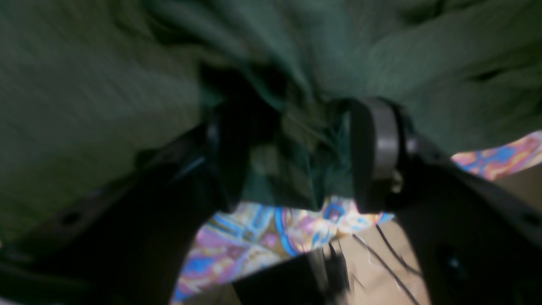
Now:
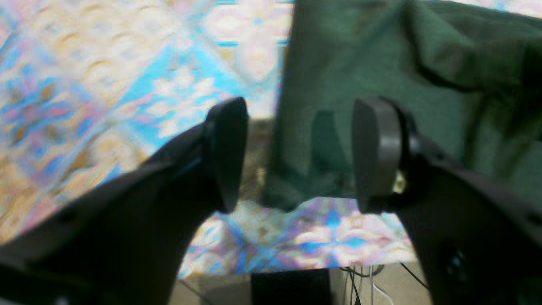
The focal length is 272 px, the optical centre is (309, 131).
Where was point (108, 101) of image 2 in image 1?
out of view
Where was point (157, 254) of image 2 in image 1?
on the gripper
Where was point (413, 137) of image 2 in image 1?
on the gripper
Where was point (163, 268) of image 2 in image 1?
on the gripper
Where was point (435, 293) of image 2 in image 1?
on the gripper
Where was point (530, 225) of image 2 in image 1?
on the gripper
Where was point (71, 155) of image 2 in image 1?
out of view
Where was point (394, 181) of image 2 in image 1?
on the gripper
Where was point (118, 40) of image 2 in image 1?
out of view
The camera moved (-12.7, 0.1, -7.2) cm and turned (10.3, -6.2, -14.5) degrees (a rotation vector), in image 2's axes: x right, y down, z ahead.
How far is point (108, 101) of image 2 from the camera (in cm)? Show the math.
Match in image 1: out of view, so can't triangulate
Depth by eye ≈ 22.6 cm
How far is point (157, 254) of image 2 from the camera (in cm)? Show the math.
Match in image 1: it moves with the camera, so can't triangulate
Depth by eye ≈ 7.0 cm
